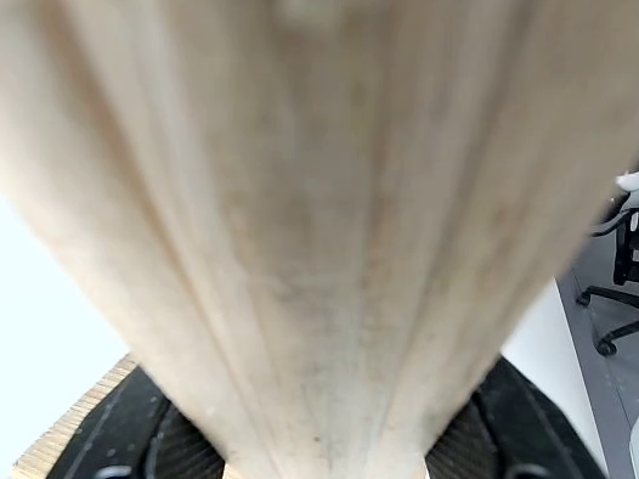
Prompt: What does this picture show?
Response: A close-up, blurry pale wood-like piece fills most of the view between the black gripper fingers, with a white surface behind it and part of a black wheeled chair on a grey floor at the right.

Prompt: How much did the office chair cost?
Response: The photo can't tell that.

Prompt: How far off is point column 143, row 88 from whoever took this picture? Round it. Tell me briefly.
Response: From where the picture was taken, point column 143, row 88 is about 3 centimetres away.

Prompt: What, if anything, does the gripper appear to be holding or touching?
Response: It appears to be holding a pale, wood-like piece with grooves running along it.

